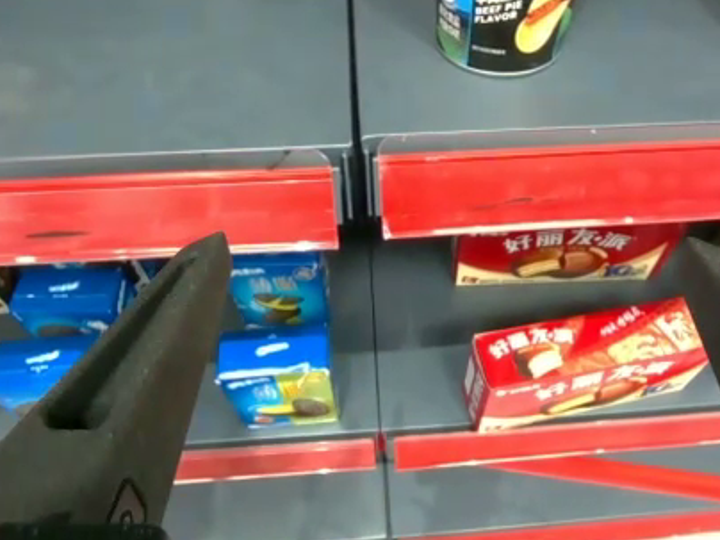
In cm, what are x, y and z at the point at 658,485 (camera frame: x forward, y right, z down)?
(88.4, 47.4, 34.4)

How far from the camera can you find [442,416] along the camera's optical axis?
0.60 metres

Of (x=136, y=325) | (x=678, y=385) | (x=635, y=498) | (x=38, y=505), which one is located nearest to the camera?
(x=38, y=505)

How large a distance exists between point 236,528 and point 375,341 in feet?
1.43

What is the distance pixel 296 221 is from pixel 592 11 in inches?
8.06

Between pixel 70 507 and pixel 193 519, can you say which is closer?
pixel 70 507

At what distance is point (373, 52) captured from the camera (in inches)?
12.24

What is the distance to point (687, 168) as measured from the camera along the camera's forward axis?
0.27 meters

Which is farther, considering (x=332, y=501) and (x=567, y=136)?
(x=332, y=501)

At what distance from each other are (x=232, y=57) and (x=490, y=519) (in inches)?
32.15

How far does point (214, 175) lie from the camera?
275 millimetres

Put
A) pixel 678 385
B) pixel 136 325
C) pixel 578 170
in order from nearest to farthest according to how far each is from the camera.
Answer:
pixel 136 325
pixel 578 170
pixel 678 385

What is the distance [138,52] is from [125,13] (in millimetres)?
36

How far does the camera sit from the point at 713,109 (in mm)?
267

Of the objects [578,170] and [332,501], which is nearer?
[578,170]

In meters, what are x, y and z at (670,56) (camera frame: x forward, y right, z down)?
(0.291, 0.163, -0.112)

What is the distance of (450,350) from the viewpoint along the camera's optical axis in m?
0.64

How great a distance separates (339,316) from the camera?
672 mm

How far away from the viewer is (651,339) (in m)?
0.52

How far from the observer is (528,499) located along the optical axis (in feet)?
2.95

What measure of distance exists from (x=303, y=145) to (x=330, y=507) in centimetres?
75.5

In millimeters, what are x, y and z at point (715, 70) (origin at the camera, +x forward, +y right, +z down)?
(281, 181, -102)

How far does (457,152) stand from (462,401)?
15.42 inches
